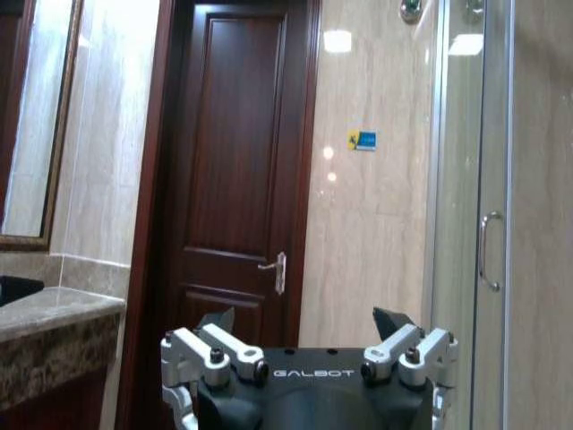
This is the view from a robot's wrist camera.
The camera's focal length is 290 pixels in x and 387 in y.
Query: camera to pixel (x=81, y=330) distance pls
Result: 1.14m
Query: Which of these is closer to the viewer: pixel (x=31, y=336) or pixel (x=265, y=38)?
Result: pixel (x=31, y=336)
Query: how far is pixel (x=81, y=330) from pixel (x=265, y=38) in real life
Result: 1.31m
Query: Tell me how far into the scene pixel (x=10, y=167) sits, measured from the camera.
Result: 1.43m
